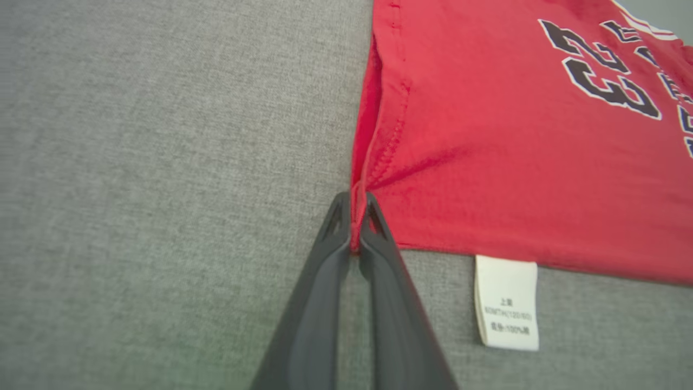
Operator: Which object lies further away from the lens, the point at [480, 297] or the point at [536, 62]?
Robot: point at [536, 62]
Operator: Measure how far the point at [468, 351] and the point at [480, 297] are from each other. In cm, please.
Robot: 1.9
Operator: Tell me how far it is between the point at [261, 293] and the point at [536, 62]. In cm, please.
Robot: 21.4
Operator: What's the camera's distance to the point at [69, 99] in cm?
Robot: 9.7
